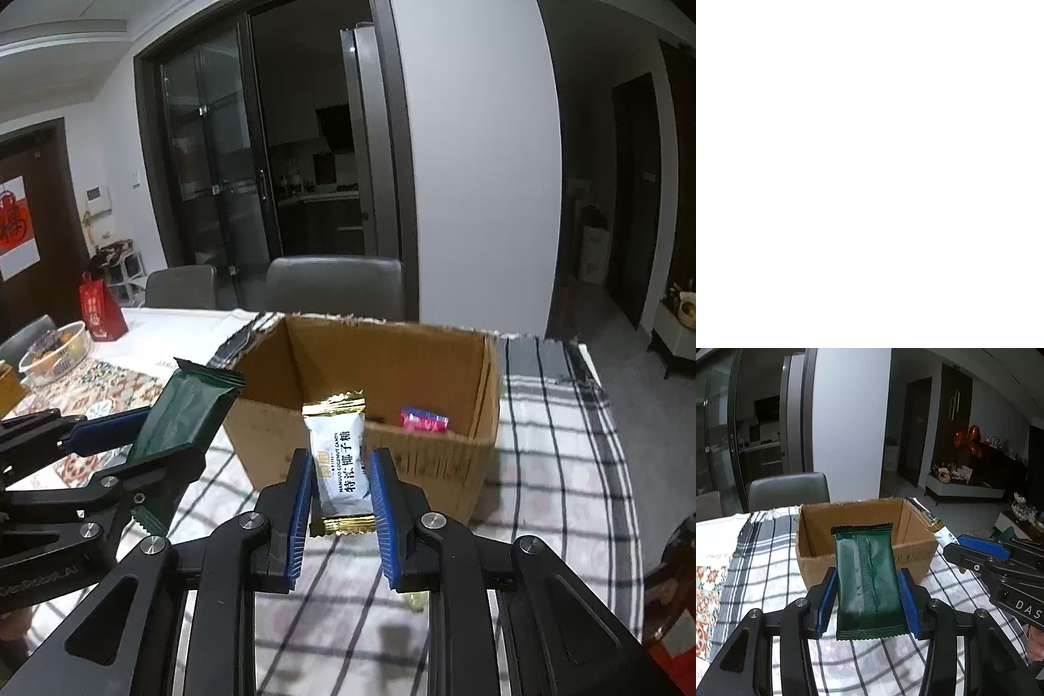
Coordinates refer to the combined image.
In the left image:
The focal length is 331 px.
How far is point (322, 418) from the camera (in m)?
0.131
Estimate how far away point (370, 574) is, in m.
0.261
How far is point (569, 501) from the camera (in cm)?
27.8
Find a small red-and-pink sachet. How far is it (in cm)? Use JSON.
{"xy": [425, 419], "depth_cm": 36.5}
